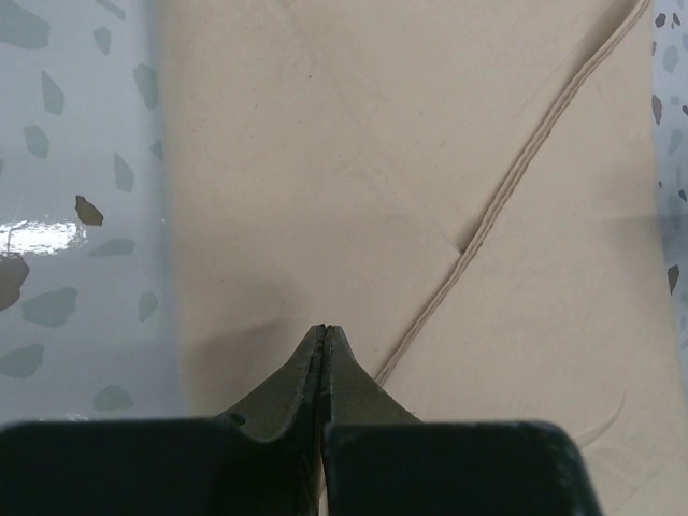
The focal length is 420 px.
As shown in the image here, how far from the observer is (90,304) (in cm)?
15.5

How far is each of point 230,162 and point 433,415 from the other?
0.16 metres

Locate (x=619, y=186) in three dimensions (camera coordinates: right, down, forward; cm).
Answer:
(18.1, -5.0, 27.9)

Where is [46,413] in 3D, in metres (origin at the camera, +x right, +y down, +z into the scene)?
(-0.110, 0.055, 0.150)

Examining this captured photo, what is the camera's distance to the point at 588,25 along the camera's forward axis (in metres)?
0.26

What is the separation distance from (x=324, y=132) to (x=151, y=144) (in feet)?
0.24

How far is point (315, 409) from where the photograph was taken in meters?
0.08

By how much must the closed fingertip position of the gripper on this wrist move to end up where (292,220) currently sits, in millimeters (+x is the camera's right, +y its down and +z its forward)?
(-18, -42, 39)

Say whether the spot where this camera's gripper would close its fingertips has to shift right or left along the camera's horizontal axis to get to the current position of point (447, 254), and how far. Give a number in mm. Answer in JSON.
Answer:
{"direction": "right", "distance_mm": 59}

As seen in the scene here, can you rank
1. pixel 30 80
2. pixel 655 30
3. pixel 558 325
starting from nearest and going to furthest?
pixel 30 80 < pixel 558 325 < pixel 655 30

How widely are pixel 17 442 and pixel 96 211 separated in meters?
0.14

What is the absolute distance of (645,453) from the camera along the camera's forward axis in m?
0.29

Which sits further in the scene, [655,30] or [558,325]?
[655,30]

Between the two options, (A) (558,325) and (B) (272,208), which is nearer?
(B) (272,208)

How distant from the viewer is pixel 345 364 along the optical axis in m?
0.10

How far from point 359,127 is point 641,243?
0.734 ft

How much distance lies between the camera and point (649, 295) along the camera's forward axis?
294 millimetres

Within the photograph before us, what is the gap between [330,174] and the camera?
193mm

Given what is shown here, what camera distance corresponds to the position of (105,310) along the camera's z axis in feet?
0.52

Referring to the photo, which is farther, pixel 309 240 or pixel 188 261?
pixel 309 240

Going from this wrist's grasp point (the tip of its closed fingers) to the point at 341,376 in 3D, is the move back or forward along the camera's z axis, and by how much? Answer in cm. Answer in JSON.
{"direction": "back", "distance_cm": 5.3}

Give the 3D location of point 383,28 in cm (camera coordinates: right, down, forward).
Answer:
(1.6, -11.4, 20.3)

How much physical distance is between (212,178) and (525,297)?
0.601 feet

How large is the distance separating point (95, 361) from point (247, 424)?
119 millimetres

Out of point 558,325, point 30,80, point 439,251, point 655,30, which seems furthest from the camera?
point 655,30

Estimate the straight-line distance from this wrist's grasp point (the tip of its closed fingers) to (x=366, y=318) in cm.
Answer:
5.6

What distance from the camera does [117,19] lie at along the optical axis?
0.515ft
